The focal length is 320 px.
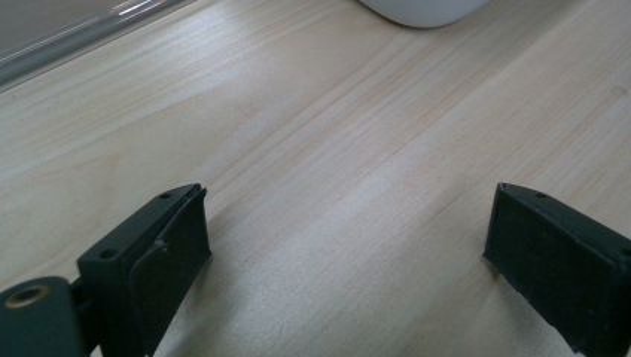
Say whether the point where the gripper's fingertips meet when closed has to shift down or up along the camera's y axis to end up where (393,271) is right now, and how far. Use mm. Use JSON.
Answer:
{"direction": "down", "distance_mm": 21}

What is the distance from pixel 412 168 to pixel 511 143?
4.0cm

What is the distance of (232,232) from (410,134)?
0.237 feet

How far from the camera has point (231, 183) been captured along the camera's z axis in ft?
0.36

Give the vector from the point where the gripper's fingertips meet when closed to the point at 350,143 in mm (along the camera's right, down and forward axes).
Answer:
(3, -20, 5)

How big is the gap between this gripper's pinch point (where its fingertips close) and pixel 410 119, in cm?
4.1

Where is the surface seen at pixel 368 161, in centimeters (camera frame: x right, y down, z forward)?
(1.9, -0.6, 11.5)

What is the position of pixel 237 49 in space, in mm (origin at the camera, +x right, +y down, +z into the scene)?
(-34, -56, 140)

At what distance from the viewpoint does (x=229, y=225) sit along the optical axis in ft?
0.34

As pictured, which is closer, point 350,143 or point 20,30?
point 350,143

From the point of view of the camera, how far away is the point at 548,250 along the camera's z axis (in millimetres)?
67

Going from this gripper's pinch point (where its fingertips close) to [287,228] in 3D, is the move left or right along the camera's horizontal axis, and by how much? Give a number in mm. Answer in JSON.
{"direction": "left", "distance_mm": 18}

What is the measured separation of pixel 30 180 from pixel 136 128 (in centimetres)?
3.8

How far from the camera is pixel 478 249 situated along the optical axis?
10.1 cm

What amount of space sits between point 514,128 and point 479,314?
0.235ft

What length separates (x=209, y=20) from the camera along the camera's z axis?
149mm

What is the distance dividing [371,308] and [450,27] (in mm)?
129

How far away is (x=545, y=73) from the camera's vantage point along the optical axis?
0.14 m

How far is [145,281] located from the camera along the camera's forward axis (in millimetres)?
61

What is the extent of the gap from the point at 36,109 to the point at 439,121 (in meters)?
0.15

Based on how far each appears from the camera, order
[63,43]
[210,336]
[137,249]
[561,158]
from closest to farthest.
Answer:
[137,249], [210,336], [561,158], [63,43]

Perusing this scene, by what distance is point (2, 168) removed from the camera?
0.11m

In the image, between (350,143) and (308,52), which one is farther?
(308,52)

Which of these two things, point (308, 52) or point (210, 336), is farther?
point (308, 52)

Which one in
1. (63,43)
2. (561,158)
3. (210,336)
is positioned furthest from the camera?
(63,43)

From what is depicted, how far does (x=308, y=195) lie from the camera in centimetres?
10.9

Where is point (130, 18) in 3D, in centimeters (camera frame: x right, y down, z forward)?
(-8.5, -7.4, 14.7)
